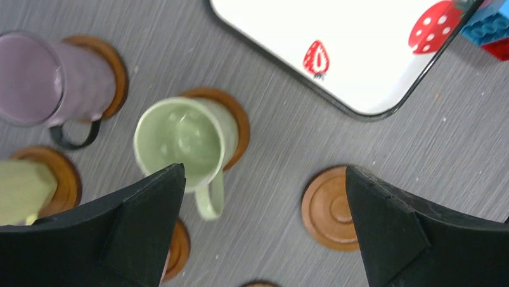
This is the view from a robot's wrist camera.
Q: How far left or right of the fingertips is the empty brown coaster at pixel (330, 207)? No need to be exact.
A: Right: 8 centimeters.
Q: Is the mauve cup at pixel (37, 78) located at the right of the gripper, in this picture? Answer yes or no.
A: No.
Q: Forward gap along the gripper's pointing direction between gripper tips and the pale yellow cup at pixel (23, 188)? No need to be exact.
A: About 7 centimeters.
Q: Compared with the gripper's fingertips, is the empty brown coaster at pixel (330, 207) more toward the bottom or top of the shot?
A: Bottom.
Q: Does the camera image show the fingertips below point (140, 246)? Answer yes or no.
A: No.
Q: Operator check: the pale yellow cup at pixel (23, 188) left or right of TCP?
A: Left.
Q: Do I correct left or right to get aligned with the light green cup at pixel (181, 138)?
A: Left.
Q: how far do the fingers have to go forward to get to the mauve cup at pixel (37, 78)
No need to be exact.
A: About 14 centimeters.
